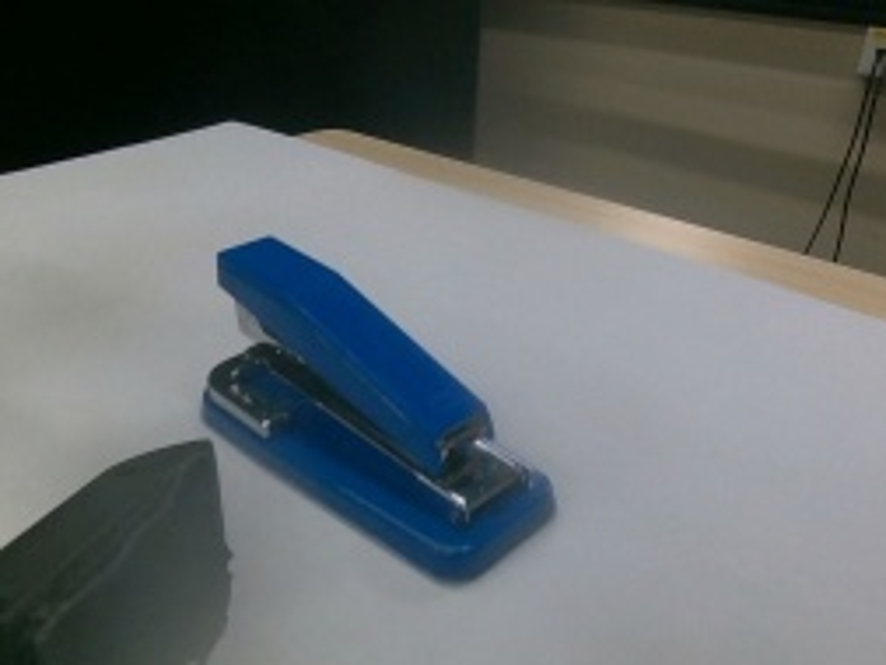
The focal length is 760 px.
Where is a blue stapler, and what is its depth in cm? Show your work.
Location: (337, 400)
Opposite edges: (305, 491), (414, 345)
Size in pixels = sqrt((414 - 305)^2 + (491 - 345)^2) = 182 px
True size: about 5.7 cm
Depth = focal length * true size / size in pixels = 760 * 5.7 / 182 = 23.8 cm
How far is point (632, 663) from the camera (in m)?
0.193
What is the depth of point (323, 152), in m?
0.549
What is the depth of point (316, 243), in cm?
41.5
